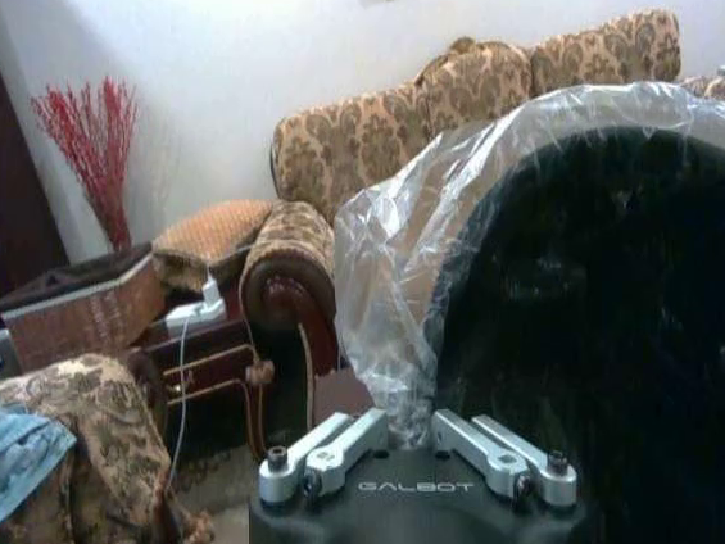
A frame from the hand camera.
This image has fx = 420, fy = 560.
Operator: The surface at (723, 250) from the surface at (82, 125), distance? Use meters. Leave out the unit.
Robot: 2.36
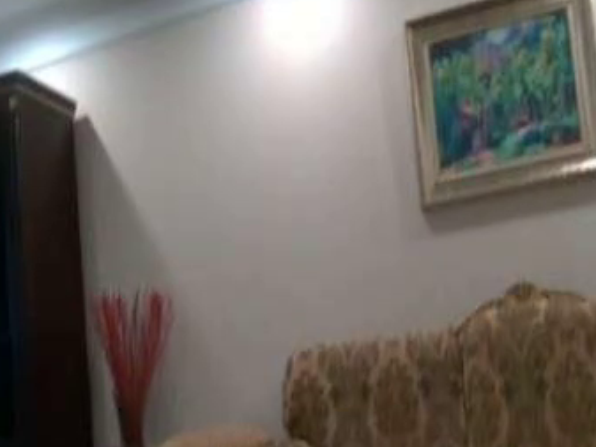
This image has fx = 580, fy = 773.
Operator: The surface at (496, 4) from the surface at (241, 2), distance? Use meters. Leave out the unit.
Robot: 1.26
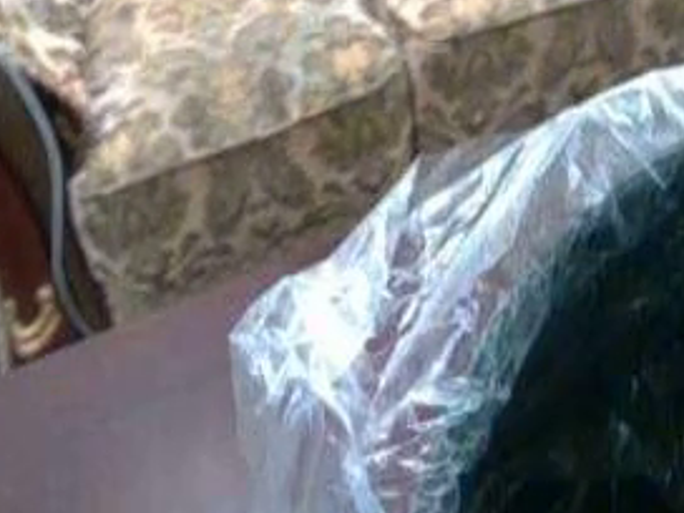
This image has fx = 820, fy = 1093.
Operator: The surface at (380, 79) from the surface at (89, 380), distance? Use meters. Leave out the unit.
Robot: 0.63
